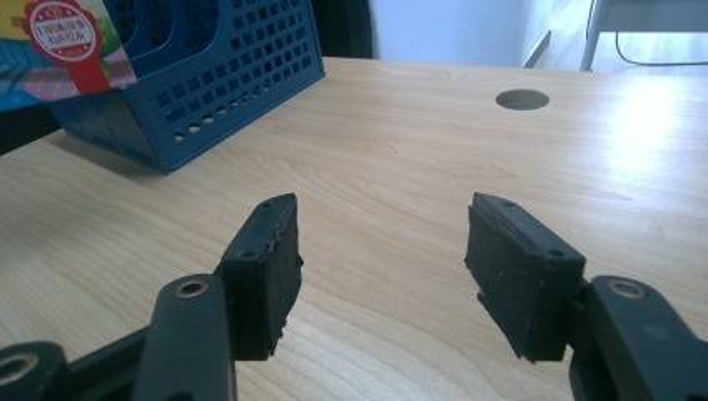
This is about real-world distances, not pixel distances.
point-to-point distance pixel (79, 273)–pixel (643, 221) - 38.4 cm
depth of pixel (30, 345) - 5.7 cm
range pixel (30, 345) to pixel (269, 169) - 28.4 cm
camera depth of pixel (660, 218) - 22.4 cm
